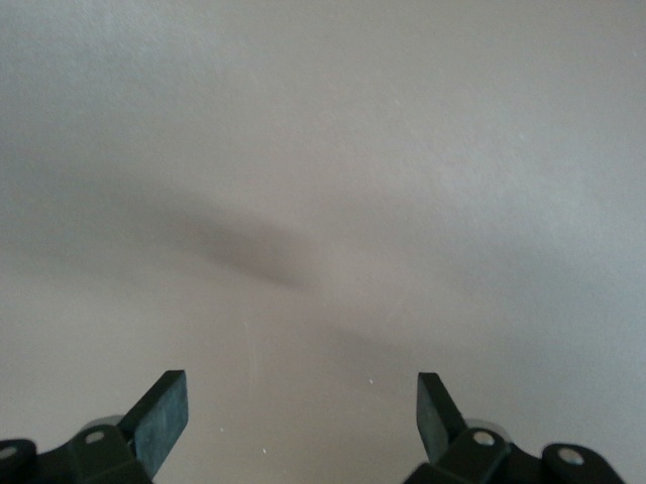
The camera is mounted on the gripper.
What's the distance from my viewpoint to the spot at (490, 303)? Use a full sentence.
Answer: The spot at (490, 303) lies at roughly 0.261 meters from the camera.
is the spot at (424, 355) further away than 0.4 meters from cam
Answer: no
What distance is the spot at (543, 197) from the camera at? Use a full sentence.
Answer: The spot at (543, 197) sits 0.242 meters from the camera.
How far away from the viewer does the spot at (91, 370) sit? Use a full sentence.
Answer: The camera sees the spot at (91, 370) at a depth of 0.259 meters.
Say the depth of the spot at (530, 64). Use a full sentence.
Answer: Looking through the camera, the spot at (530, 64) is about 0.220 meters away.
In this picture, how far from the camera is the spot at (129, 162)? Use a full sentence.
Answer: Along the camera's viewing axis, the spot at (129, 162) is 0.224 meters out.
What depth would a depth sensor at the camera report for the spot at (436, 240)? Use a full sentence.
Answer: In this image, the depth of the spot at (436, 240) is roughly 0.247 meters.
Find the real distance, not the image one, between the spot at (129, 162) and the spot at (91, 370). Use a full sentence.
Answer: The spot at (129, 162) and the spot at (91, 370) are 0.143 meters apart.
